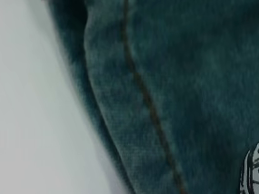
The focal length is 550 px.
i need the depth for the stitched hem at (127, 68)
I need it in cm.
17.8 cm.
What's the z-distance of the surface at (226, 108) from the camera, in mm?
185 mm.
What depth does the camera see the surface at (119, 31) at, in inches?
7.0 in.
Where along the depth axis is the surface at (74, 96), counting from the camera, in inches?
6.9 in.
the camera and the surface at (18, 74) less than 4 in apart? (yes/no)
No.
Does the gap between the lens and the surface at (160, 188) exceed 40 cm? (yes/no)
No.
